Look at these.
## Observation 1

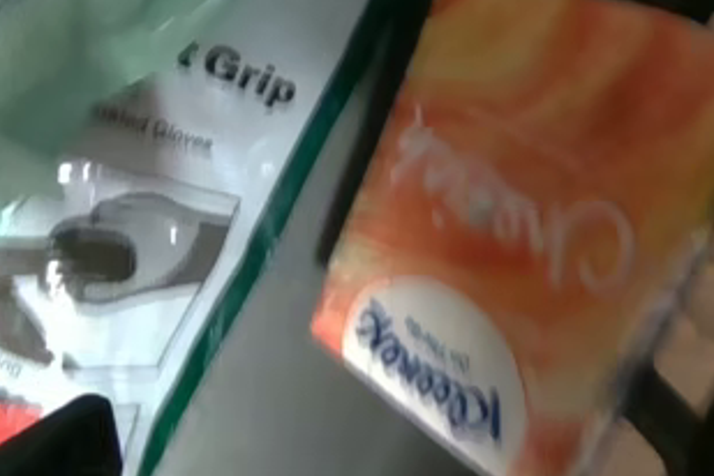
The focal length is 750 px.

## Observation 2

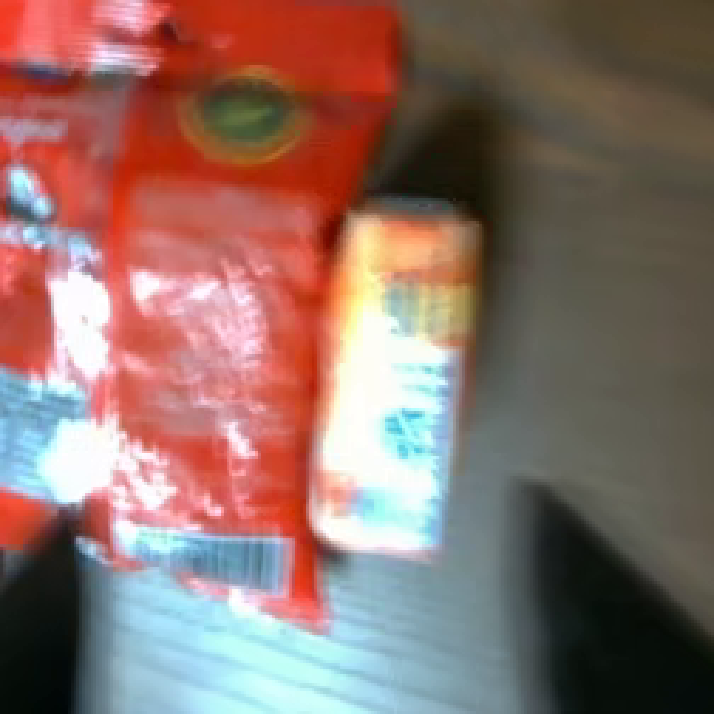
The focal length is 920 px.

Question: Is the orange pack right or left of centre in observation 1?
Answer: right

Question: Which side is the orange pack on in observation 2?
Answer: left

